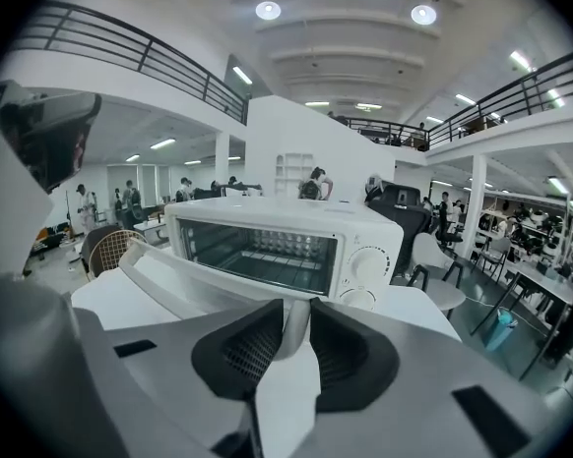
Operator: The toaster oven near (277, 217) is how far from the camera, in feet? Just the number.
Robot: 0.6
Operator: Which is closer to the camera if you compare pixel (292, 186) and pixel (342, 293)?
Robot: pixel (342, 293)
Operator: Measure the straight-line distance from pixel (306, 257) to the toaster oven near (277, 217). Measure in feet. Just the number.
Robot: 1.0
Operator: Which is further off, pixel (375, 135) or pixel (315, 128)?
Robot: pixel (375, 135)
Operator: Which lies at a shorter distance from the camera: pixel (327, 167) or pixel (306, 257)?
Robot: pixel (306, 257)
